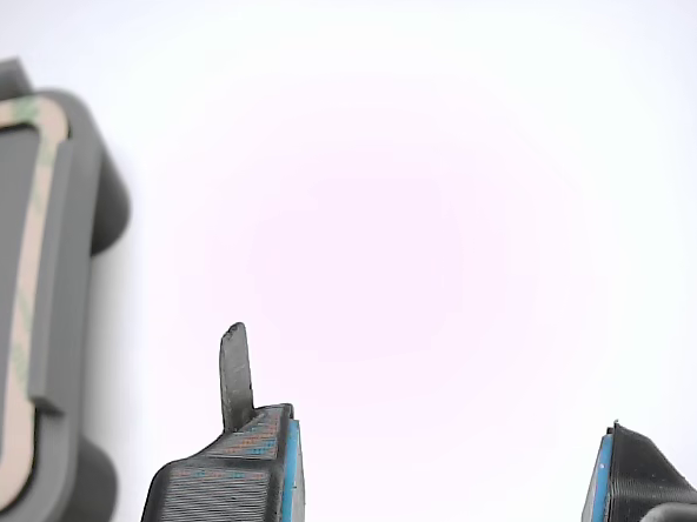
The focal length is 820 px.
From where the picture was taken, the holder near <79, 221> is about 26.1cm away.
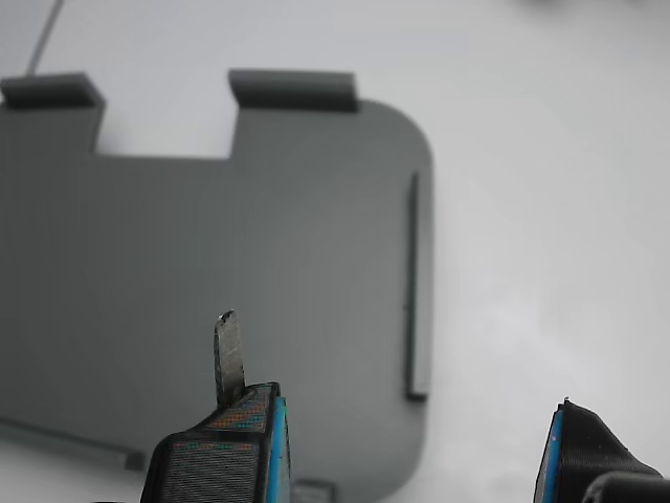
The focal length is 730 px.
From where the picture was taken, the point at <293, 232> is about 28.2cm away.
